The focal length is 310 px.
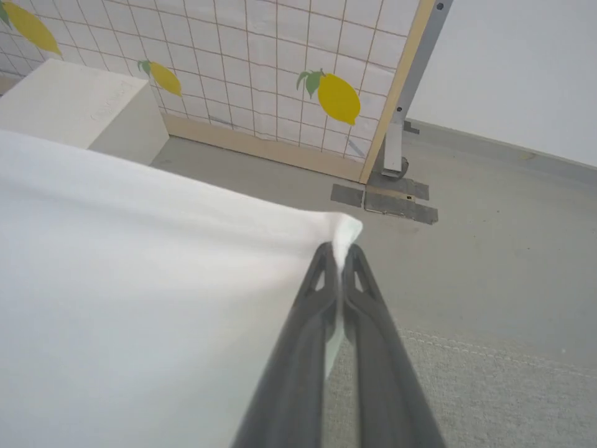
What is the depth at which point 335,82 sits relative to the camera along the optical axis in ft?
1.669

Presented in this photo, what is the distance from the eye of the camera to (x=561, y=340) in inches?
20.58

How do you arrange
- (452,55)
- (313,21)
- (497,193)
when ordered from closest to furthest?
(313,21), (452,55), (497,193)

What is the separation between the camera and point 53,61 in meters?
0.633

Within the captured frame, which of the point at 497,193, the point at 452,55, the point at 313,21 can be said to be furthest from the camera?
the point at 497,193

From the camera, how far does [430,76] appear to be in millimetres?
620

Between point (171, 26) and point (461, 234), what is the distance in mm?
673

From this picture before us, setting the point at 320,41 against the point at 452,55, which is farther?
the point at 452,55

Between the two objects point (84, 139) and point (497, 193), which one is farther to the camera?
point (497, 193)

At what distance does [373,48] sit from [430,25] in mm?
172

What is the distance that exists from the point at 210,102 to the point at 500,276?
68.2 centimetres

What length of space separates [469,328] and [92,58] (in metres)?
0.871

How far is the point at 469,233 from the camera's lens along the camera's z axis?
2.121 ft

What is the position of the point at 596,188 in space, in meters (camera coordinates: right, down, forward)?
(0.811, -0.096, 0.745)

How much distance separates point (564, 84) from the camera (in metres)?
0.553

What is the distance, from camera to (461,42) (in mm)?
550

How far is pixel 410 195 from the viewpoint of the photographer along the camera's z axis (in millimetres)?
690

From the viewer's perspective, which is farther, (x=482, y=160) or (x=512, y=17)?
(x=482, y=160)

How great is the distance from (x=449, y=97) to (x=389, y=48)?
288 millimetres

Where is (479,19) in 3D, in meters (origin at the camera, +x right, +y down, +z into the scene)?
(0.325, -0.369, 0.512)

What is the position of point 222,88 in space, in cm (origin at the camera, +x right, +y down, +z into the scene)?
(-13.9, -25.3, 58.4)

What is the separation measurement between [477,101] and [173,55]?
0.619 m

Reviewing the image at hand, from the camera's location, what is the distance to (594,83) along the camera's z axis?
0.532 metres
